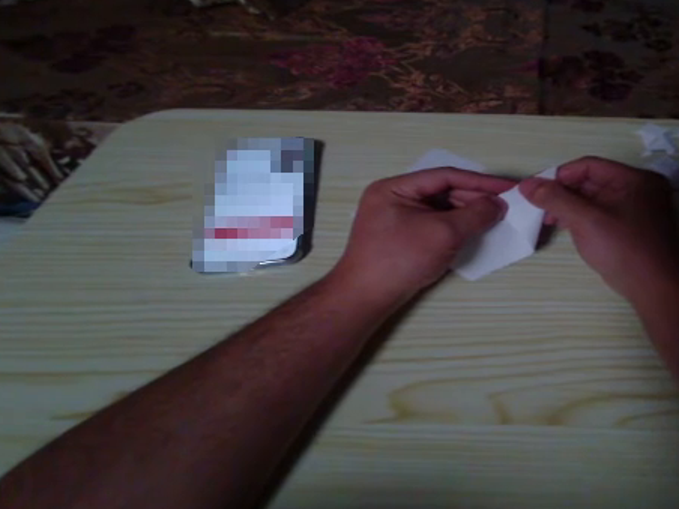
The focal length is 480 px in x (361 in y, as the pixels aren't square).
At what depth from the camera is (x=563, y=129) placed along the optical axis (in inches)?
16.05

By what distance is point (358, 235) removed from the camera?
290mm

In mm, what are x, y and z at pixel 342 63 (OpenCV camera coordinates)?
(-10, -453, 832)

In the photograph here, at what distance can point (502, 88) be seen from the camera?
72.6 cm

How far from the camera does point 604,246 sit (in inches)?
9.59

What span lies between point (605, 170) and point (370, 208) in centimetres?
14.6

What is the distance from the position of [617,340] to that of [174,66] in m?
0.93

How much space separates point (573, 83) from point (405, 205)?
0.65 metres

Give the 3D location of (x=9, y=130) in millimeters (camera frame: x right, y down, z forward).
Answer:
(-503, -271, 899)

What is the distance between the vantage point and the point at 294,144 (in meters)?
0.46

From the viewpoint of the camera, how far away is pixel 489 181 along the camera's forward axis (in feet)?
0.93

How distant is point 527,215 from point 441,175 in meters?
0.07

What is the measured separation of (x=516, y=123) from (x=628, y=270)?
261 millimetres

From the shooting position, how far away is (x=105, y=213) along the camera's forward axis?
0.46 m

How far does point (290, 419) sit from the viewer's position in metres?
0.29

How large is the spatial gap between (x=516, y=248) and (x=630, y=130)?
23.3cm

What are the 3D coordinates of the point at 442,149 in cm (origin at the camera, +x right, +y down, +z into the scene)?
(8.9, -12.4, 42.2)

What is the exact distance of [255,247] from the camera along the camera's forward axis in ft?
1.29
